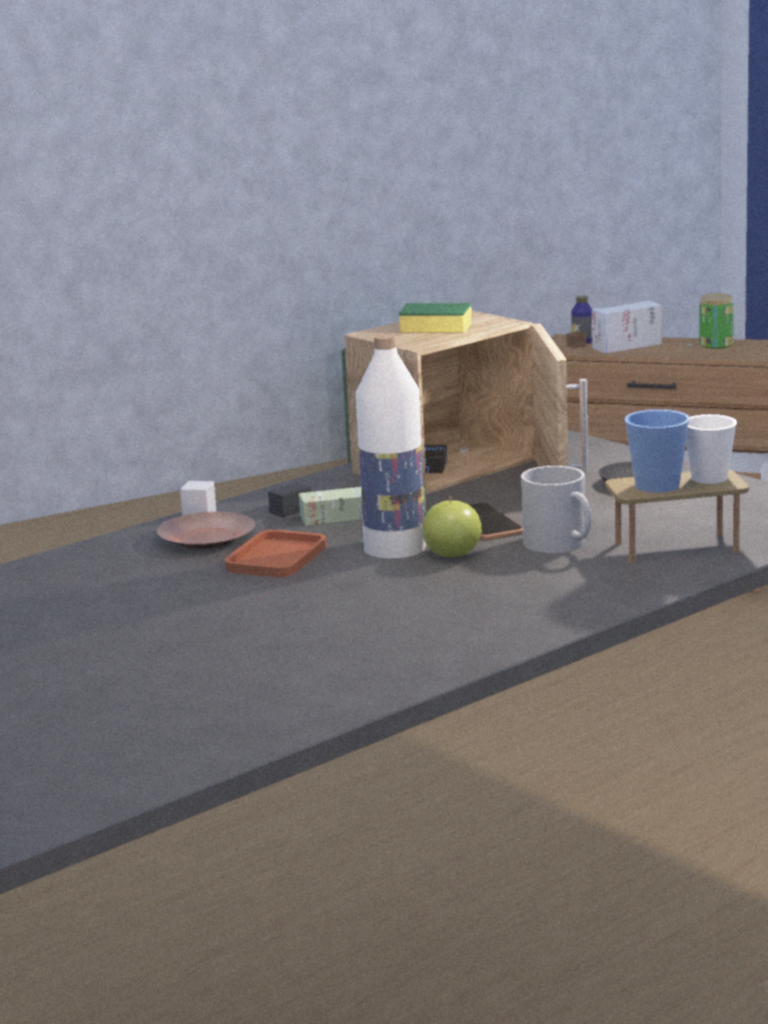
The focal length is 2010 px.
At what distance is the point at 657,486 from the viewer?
2.755 m

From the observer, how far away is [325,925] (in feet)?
11.402

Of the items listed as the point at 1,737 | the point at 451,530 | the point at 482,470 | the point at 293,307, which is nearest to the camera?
the point at 1,737

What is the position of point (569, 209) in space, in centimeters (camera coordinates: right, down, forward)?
(57.6, -93.9, 622.8)

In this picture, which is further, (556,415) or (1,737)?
(556,415)

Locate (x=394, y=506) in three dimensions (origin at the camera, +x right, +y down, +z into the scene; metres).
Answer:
(0.015, -0.008, 2.812)

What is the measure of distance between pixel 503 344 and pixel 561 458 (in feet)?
1.010

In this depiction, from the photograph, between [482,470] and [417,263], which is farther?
[417,263]

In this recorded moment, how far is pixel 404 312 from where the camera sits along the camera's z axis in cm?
314.3

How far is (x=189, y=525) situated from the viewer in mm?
2988

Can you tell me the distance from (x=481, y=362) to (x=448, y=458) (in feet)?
0.553

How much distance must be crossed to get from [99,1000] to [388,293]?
3133 mm

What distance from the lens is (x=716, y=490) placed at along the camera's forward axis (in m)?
2.757

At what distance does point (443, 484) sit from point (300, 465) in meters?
2.925

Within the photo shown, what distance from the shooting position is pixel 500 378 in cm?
325.7

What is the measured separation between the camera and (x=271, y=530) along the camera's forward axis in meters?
2.932

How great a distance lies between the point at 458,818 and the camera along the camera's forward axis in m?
3.830

